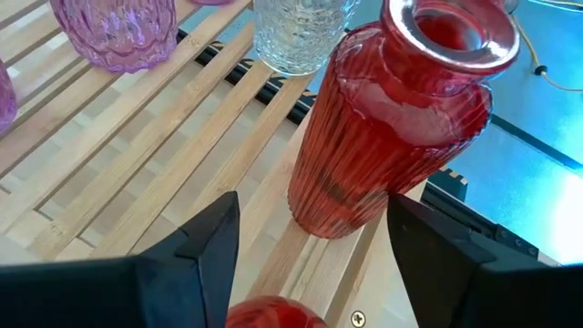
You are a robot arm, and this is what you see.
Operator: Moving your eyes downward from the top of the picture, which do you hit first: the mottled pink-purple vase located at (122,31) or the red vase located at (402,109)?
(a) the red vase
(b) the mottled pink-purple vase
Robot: (b) the mottled pink-purple vase
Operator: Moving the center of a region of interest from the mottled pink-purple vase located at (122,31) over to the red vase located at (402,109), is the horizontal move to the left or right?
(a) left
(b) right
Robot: (b) right
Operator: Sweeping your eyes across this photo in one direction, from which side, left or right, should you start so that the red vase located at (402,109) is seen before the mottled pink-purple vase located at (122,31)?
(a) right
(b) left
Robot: (a) right
